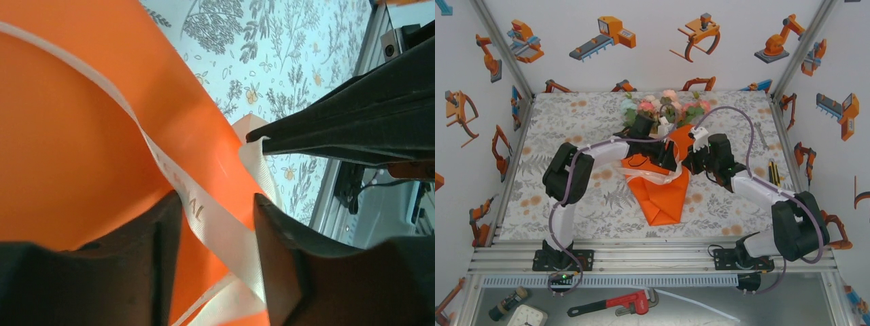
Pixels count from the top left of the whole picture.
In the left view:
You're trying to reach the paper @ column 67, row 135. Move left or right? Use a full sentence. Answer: Relative to my fingers, the paper @ column 67, row 135 is on my left.
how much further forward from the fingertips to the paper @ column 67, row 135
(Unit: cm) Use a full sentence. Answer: The gripper's remaining advance to be level with the paper @ column 67, row 135 is 0.6 cm.
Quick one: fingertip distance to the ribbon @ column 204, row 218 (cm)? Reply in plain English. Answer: Straight-line range from the fingertips to the ribbon @ column 204, row 218: 2.3 cm.
